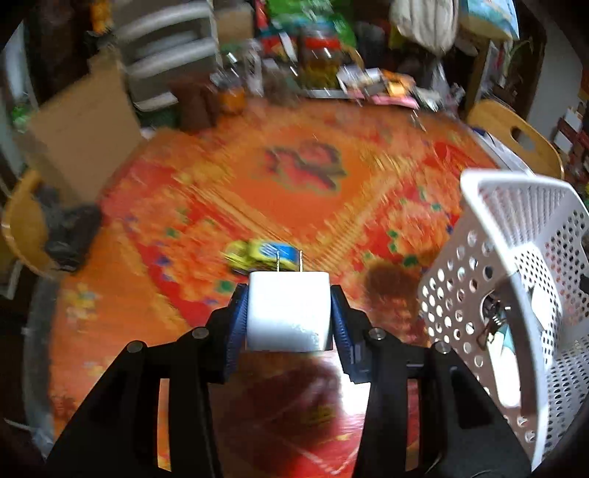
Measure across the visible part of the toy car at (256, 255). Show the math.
True size ≈ 6.7 cm
Opposite edges: (225, 258), (298, 253)
Apparent size = √((298 - 225)² + (258 - 253)²) = 73 px
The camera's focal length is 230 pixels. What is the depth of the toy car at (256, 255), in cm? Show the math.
Depth = focal length × true size / apparent size = 230 × 6.7 / 73 = 21.1 cm
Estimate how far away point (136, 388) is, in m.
0.043
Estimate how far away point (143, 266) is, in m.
0.221
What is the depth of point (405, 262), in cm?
21.3
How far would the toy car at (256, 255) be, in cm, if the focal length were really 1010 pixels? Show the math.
Depth = focal length × true size / apparent size = 1010 × 6.7 / 73 = 92.7 cm
